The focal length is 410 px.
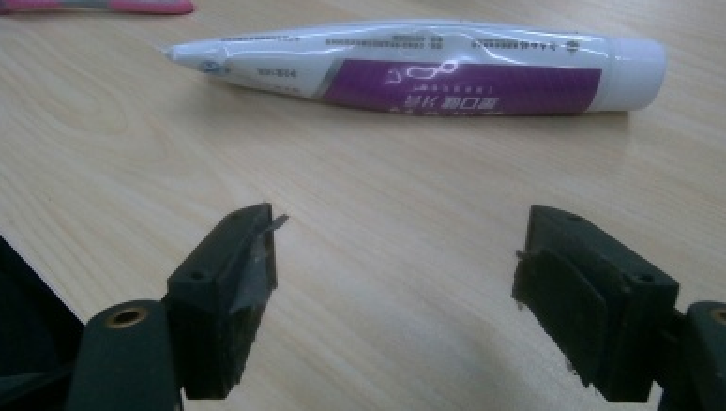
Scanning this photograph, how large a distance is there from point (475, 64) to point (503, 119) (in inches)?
1.16

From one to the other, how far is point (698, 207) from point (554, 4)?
129mm

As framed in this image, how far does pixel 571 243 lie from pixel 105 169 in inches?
7.23

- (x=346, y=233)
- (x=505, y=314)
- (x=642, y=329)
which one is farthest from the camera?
(x=346, y=233)

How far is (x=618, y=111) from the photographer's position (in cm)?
17.2

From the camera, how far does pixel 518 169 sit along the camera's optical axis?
0.160 m

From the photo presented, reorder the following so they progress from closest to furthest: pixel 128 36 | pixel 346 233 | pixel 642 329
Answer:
pixel 642 329 < pixel 346 233 < pixel 128 36

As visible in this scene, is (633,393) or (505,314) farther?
(505,314)

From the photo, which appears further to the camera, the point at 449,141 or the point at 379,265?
the point at 449,141

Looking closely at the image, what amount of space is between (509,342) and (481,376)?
0.014m

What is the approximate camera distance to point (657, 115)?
0.170 m

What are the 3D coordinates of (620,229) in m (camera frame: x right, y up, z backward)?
(0.091, -0.009, -0.144)

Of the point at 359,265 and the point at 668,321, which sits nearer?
the point at 668,321

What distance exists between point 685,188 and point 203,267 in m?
0.168

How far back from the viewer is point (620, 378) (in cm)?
6.5

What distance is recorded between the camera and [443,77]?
0.162 meters

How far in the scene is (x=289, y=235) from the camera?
0.153 m

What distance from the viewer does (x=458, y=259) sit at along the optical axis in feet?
0.468

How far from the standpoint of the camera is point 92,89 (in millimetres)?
207

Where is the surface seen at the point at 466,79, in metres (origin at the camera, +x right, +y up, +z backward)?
(0.041, 0.050, -0.160)

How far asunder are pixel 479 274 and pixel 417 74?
0.082 m

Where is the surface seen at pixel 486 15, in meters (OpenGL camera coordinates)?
(0.065, 0.100, -0.214)

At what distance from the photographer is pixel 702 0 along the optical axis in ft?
0.678
